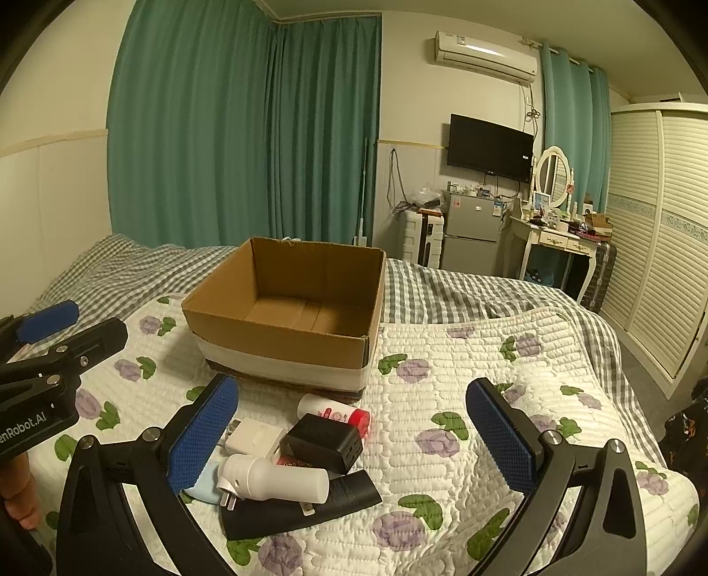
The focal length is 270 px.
Query: Estimate the distance between the camera and point (291, 360). In m, please. Format: JSON
Result: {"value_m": 0.270}
Query: Now determine: point (448, 84) or point (495, 495), which is farther from the camera? Format: JSON
Result: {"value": "point (448, 84)"}
Query: I need to know: is point (365, 427) nearer the camera than point (391, 236) is? Format: JSON
Result: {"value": true}
Query: At what distance from the camera does point (368, 282) appear? In m, please. Format: JSON
Result: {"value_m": 0.417}
Query: What's the depth to point (191, 441)? In m, please. Format: JSON
Result: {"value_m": 0.066}
